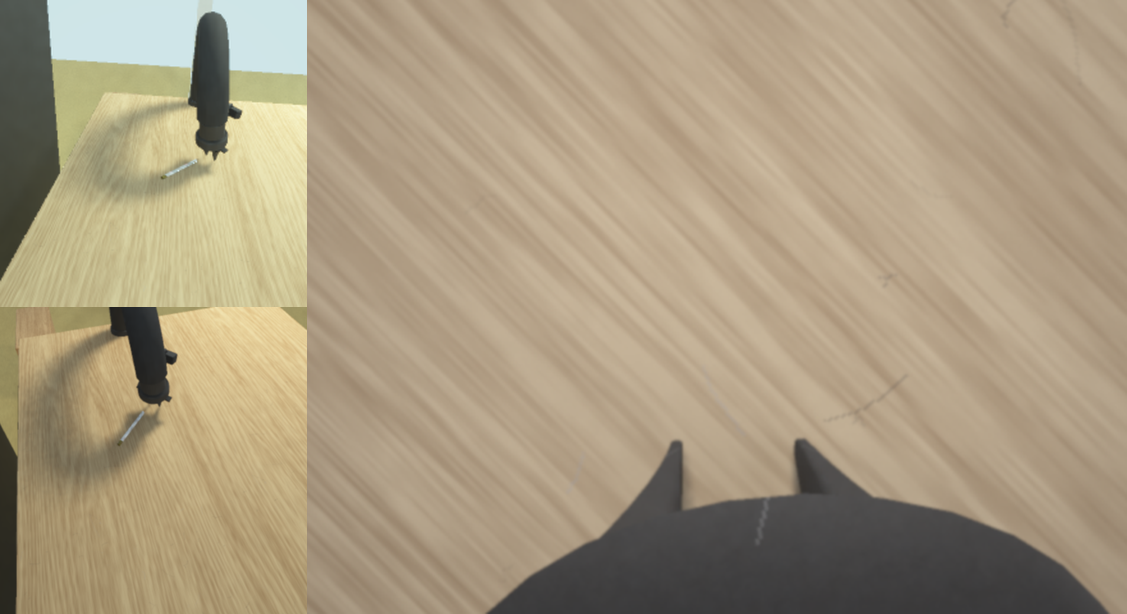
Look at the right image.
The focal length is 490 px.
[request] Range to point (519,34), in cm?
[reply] around 11.9 centimeters
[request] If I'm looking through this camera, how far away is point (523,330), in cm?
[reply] around 12.5 centimeters
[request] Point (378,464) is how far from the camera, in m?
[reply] around 0.132 meters
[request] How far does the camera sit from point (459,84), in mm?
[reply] around 121 millimeters
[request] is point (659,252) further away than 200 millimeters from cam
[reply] no
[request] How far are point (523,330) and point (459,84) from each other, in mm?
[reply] around 63 millimeters
